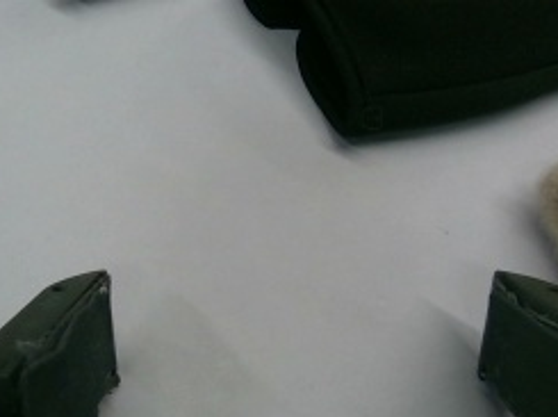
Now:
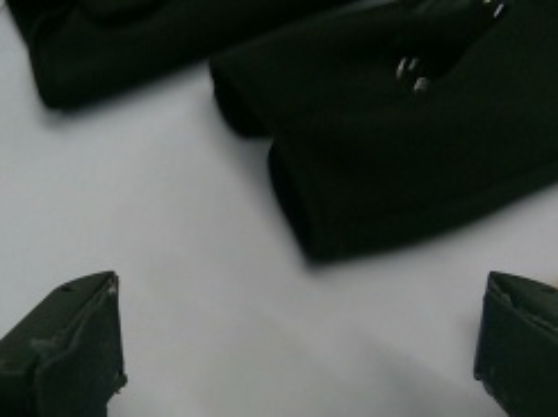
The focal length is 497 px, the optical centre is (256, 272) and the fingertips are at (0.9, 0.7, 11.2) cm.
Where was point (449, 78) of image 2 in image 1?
out of view
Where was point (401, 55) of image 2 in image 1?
out of view
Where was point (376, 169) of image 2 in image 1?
[417, 43]
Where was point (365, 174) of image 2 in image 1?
[405, 47]
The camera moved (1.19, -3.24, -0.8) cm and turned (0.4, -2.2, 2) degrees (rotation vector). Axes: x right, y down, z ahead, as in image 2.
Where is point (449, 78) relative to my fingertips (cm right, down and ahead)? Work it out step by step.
Same point in image 1: out of view, so can't triangulate
Depth ≈ 15.1 cm
Right of the camera = (x - centre x) * depth / focal length = (449 - 256) * 15.1 / 497 = 5.9 cm
Down from the camera = (y - centre y) * depth / focal length = (78 - 272) * 15.1 / 497 = -5.9 cm
Offset = (right, down, depth) - fingertips = (5.9, -5.9, 15.1) - (0.9, 0.7, 11.2) = (5.0, -6.6, 3.9) cm
Would the fingertips close on that exact spot? no
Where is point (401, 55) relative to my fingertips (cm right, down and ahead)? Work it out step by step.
Same point in image 1: out of view, so can't triangulate
Depth ≈ 16.2 cm
Right of the camera = (x - centre x) * depth / focal length = (401 - 256) * 16.2 / 497 = 4.7 cm
Down from the camera = (y - centre y) * depth / focal length = (55 - 272) * 16.2 / 497 = -7.1 cm
Offset = (right, down, depth) - fingertips = (4.7, -7.1, 16.2) - (0.9, 0.7, 11.2) = (3.8, -7.8, 5.0) cm
Would the fingertips close on that exact spot? no
